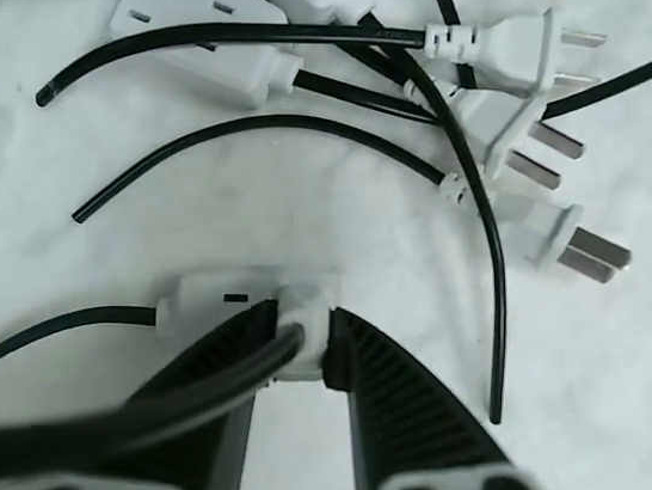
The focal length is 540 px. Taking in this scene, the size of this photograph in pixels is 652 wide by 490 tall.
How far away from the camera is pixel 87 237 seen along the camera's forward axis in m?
0.175

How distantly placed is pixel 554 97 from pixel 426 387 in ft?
0.353

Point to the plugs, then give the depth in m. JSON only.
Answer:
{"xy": [498, 49], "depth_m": 0.161}

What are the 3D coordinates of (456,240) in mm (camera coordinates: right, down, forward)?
(40, -1, 167)

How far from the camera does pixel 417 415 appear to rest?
98 millimetres

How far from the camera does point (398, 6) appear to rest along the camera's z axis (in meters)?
0.177

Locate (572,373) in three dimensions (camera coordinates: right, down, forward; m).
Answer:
(0.071, 0.037, 0.160)

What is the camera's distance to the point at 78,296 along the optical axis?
6.81 inches

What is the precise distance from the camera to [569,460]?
0.516 ft

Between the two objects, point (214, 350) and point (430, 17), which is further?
point (430, 17)

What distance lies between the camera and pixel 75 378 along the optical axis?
17.0 centimetres

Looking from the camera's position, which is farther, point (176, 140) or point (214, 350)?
point (176, 140)

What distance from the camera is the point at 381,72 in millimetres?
170

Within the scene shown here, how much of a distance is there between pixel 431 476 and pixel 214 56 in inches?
5.06

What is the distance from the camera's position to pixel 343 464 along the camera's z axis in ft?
0.530

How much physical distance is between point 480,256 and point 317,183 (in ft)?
0.181

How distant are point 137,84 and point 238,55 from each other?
0.043 meters

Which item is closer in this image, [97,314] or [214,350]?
[214,350]
